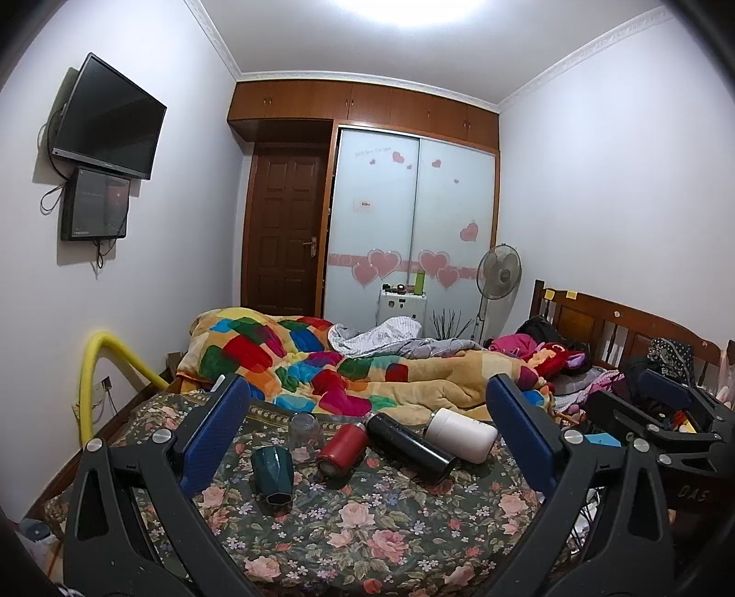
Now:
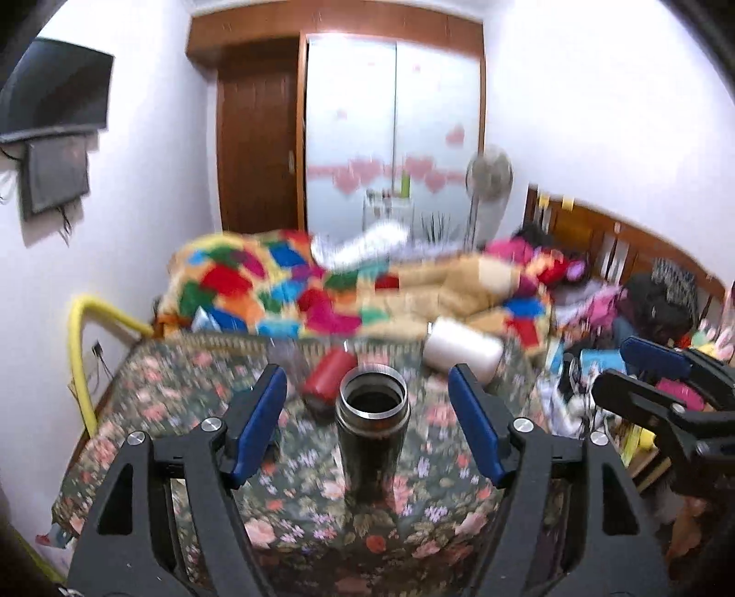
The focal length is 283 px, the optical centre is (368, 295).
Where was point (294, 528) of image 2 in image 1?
[299, 568]
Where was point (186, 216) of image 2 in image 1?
[208, 281]
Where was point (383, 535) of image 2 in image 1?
[379, 579]
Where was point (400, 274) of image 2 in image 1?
[409, 363]
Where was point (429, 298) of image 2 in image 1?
[434, 389]
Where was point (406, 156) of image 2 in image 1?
[422, 251]
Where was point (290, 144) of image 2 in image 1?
[314, 229]
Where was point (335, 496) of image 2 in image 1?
[339, 544]
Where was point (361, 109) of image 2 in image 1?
[383, 203]
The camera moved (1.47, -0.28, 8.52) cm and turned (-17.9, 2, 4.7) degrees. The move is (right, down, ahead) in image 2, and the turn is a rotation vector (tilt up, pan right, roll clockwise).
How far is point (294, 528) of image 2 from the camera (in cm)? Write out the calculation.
In image 1: (299, 568)
Lens distortion: too large to triangulate
Depth ≈ 24.8 cm
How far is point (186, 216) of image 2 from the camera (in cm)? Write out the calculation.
In image 1: (208, 281)
Lens distortion: too large to triangulate
Depth ≈ 197.8 cm
